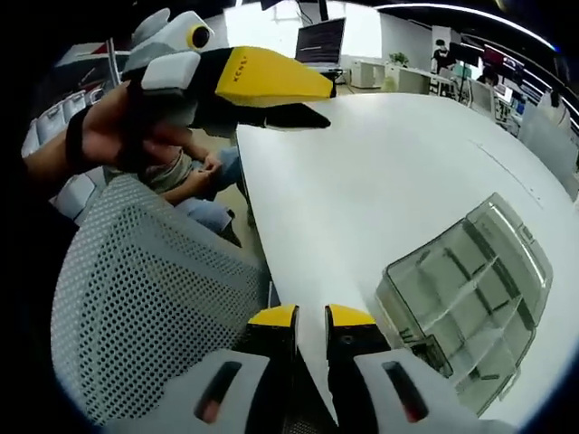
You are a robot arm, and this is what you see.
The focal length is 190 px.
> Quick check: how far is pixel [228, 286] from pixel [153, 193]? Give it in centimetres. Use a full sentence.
The Euclidean distance from pixel [228, 286] to pixel [153, 193] measures 9.7 centimetres.
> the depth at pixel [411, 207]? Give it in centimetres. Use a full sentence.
In camera coordinates, pixel [411, 207] has a depth of 22.4 centimetres.
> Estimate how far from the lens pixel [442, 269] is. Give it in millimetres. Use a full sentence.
From the lens, pixel [442, 269] is about 161 millimetres away.
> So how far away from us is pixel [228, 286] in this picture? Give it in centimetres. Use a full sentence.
In this image, the depth of pixel [228, 286] is roughly 14.8 centimetres.
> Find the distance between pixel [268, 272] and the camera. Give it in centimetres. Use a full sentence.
From the lens, pixel [268, 272] is about 20.3 centimetres away.
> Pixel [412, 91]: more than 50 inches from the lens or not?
Yep.
